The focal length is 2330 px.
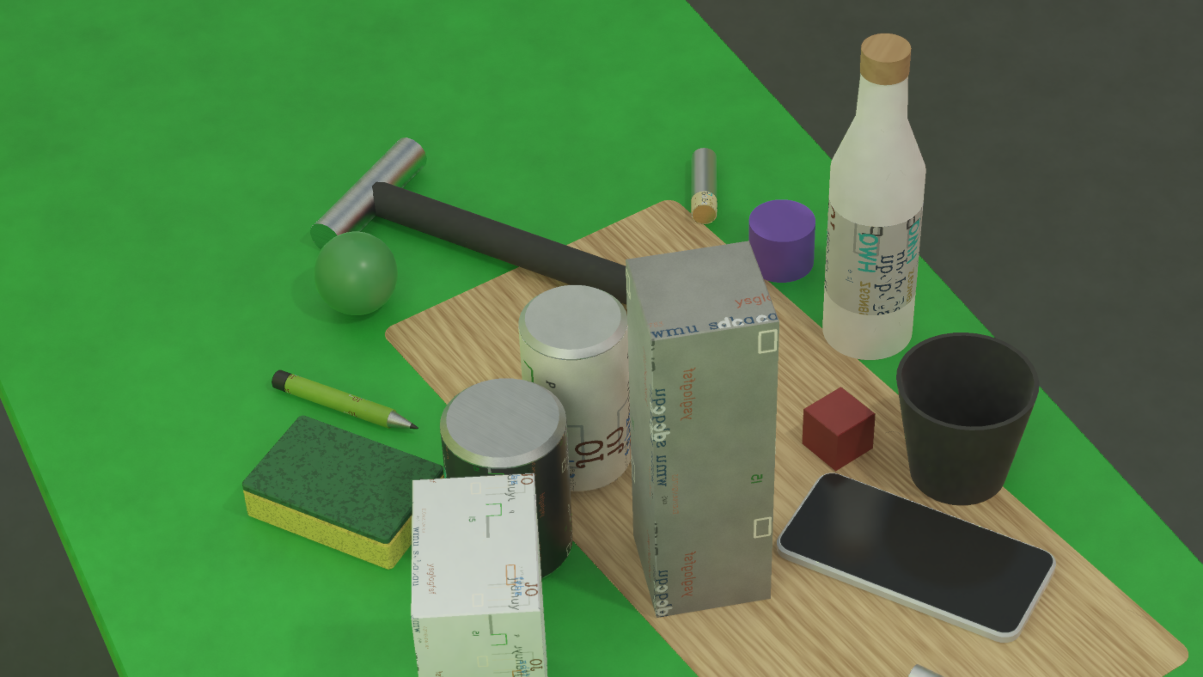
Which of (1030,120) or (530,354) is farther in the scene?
(1030,120)

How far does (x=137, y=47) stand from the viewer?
1.83 meters

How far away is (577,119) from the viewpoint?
1.75 metres

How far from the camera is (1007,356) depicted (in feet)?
4.72

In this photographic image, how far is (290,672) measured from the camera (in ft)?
4.47

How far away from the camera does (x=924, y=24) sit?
9.784ft

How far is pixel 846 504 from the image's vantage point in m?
1.44

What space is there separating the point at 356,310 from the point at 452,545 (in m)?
0.38

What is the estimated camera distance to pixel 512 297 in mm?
1601

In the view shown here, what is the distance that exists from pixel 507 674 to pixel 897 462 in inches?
14.19

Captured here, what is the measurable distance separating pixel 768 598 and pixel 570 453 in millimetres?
152

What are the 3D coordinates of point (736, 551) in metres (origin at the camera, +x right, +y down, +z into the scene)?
(0.079, 0.125, 1.359)

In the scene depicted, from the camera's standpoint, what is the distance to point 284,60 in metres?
1.81

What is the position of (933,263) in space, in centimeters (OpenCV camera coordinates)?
(37.6, -8.5, 263.9)

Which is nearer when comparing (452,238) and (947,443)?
(947,443)

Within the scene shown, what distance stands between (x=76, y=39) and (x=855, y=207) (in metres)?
0.71

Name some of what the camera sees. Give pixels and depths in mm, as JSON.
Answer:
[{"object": "box", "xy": [702, 425], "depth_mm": 1283}, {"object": "hammer", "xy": [458, 225], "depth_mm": 1624}]

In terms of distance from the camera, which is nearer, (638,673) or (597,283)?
(638,673)
